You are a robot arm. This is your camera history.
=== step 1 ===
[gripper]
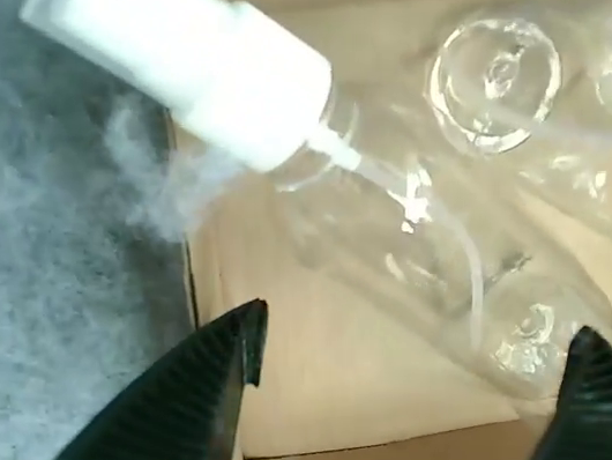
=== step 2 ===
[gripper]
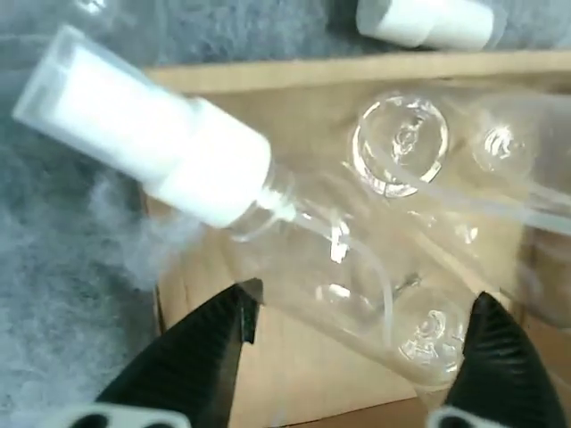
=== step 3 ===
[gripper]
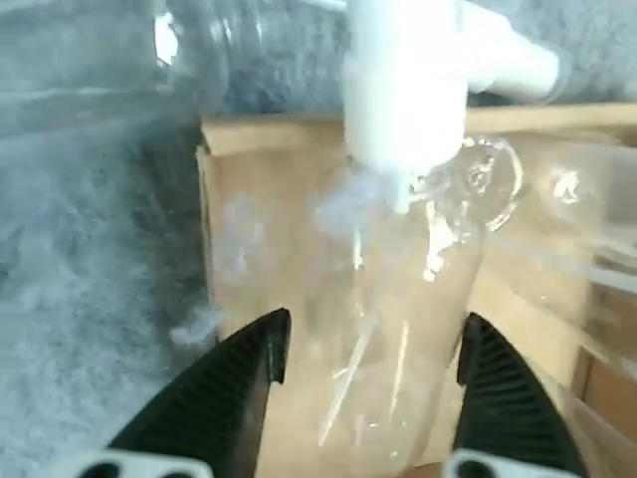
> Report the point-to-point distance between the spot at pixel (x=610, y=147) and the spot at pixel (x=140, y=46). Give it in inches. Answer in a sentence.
I'd say 6.1 inches.
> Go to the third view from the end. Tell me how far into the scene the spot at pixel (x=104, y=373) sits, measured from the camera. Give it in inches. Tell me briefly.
Approximately 6.0 inches.
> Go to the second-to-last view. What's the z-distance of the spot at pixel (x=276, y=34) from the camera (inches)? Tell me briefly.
Roughly 4.8 inches.
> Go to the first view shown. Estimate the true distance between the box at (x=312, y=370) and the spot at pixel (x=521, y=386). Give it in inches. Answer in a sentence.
The distance is about 2.9 inches.
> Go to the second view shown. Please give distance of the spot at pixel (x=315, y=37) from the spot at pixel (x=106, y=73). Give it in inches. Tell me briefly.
Roughly 3.0 inches in a straight line.
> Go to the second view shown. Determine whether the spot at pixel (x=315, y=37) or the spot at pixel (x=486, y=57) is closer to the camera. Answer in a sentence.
It looks like the spot at pixel (x=486, y=57) is nearer.
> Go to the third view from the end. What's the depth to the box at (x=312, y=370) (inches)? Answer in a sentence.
Its depth is about 6.5 inches.
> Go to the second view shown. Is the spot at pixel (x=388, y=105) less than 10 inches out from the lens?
yes
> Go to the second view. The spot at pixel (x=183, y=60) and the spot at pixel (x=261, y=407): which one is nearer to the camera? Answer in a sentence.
The spot at pixel (x=183, y=60) is closer.
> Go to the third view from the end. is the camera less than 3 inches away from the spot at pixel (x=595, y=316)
no
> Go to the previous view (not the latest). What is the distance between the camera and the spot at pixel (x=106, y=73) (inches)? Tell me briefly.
Looks like 2.6 inches.
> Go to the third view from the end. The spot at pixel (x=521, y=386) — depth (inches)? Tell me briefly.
7.1 inches from the camera.
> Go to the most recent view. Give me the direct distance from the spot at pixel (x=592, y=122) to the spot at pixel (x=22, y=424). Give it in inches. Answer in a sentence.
It comes to 7.5 inches.
